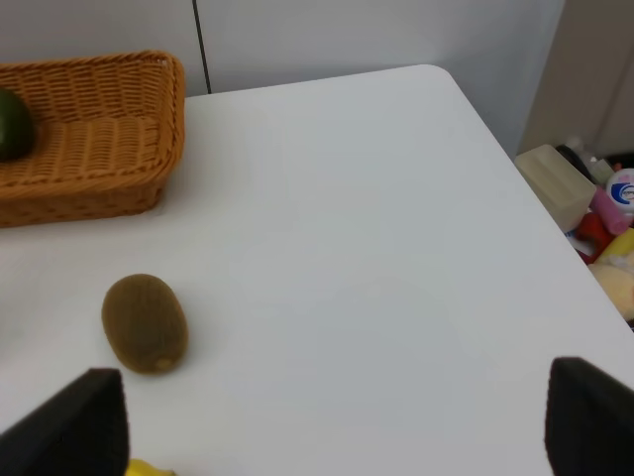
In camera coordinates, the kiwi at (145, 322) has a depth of 39.4 cm.
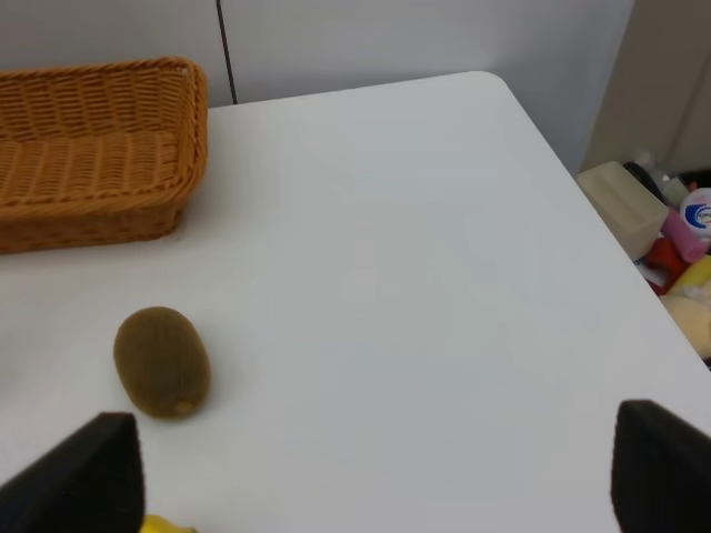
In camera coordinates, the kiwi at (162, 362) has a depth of 39.4 cm.
